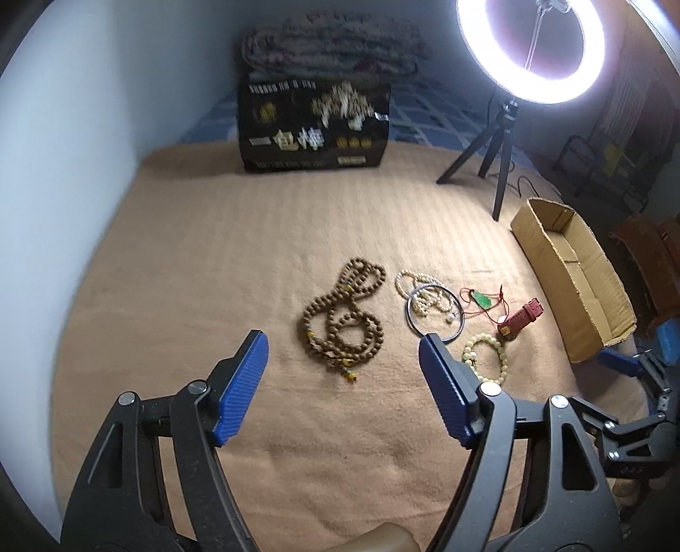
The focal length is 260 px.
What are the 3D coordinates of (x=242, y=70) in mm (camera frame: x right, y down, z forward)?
(-411, -821, 805)

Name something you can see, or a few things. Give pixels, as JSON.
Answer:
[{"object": "ring light", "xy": [529, 51]}]

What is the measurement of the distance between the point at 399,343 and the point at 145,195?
451 mm

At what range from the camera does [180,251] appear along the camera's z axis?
0.29 m

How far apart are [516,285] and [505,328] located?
9.5cm

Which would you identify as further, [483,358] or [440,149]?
[440,149]

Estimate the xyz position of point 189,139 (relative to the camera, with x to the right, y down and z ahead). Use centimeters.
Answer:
(-38.3, -32.4, 52.4)

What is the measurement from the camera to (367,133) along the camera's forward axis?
380mm

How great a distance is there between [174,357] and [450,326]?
0.29 meters

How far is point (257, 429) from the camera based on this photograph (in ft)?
0.61

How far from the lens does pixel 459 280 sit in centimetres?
30.1

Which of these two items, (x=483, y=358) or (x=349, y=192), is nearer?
(x=483, y=358)

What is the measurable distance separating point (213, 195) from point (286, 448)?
35.0 cm

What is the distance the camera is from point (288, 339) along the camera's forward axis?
241 mm

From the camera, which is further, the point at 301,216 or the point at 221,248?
the point at 301,216

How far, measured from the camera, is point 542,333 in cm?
25.9

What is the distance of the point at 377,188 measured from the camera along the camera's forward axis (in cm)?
39.6

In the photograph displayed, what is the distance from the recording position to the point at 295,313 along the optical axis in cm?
25.8
